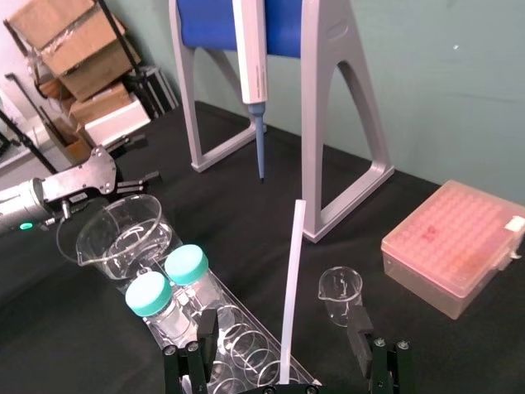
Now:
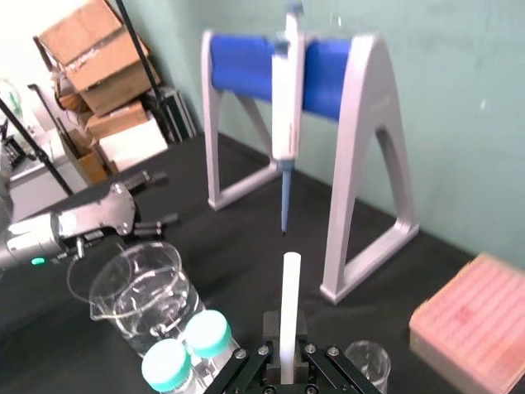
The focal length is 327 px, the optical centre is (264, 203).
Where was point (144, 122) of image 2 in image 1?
[128, 104]
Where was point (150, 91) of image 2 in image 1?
[131, 71]
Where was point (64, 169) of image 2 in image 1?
[51, 154]
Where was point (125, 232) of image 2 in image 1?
[108, 191]
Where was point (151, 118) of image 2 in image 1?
[135, 100]
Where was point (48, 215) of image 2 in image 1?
[31, 181]
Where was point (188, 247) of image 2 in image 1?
[173, 207]
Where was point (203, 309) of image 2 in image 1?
hidden
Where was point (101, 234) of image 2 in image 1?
[85, 196]
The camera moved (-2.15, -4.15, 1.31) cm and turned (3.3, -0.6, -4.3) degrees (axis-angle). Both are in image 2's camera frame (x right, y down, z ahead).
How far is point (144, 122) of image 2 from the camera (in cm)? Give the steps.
Same point in image 1: (128, 104)
Lens distortion: small
With the camera's turn undone = (128, 104) rotated by (-3.3, 0.6, 4.3) degrees = (141, 115)
Disparity in y = 115 - 122 = -7 px, too small to triangulate
Depth by eye ~ 167.5 cm
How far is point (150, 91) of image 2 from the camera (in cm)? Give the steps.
Same point in image 1: (131, 71)
Lens distortion: small
With the camera's turn undone = (131, 71) rotated by (-3.3, 0.6, 4.3) degrees = (147, 84)
Disparity in y = 84 - 91 = -7 px, too small to triangulate
Depth by eye ~ 171.7 cm
